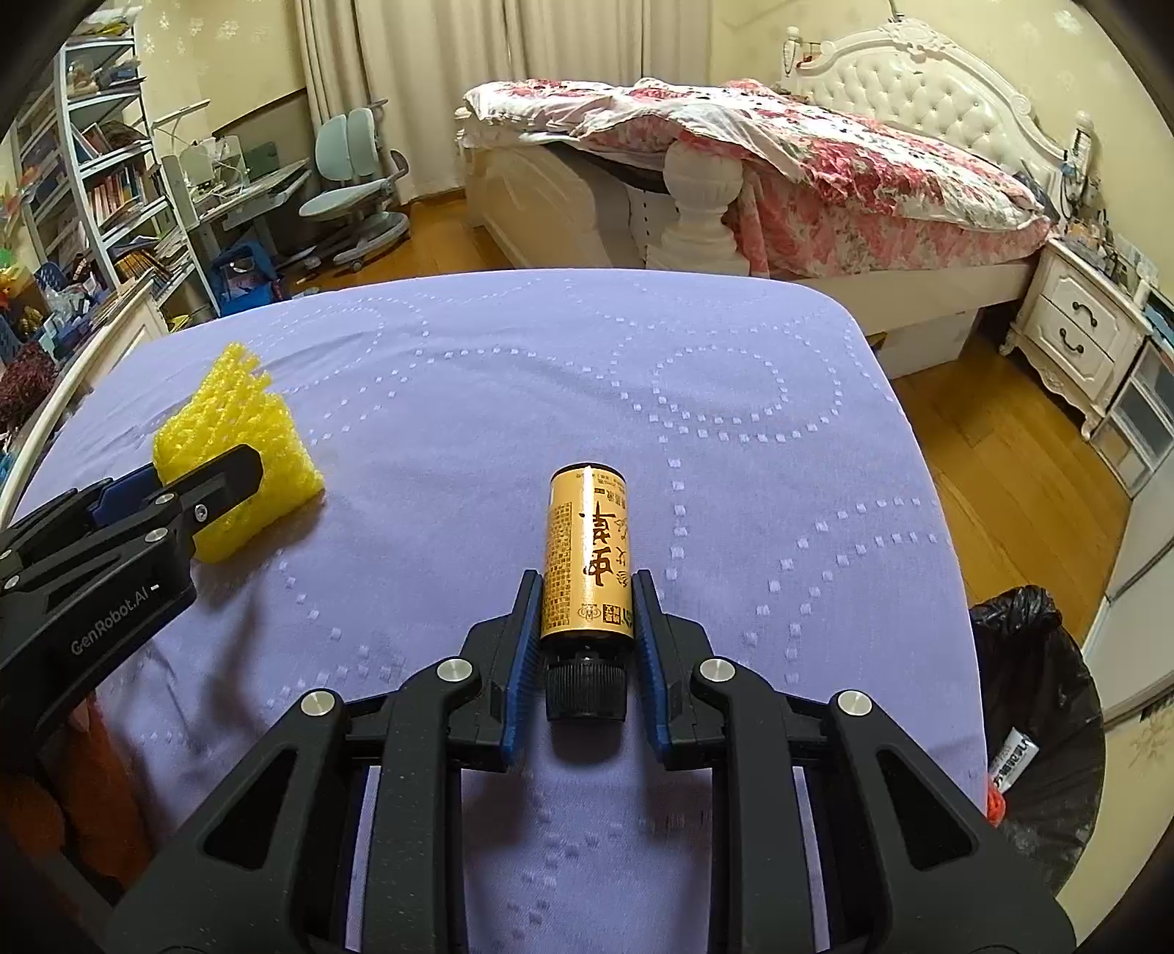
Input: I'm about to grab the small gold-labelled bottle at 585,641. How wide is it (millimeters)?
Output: Just about 21 millimeters.
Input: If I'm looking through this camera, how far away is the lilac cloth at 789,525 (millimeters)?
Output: Close to 135 millimeters.
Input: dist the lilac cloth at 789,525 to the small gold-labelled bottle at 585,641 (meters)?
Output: They're about 0.078 meters apart.
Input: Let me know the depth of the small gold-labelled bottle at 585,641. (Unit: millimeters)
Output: 100 millimeters, roughly.
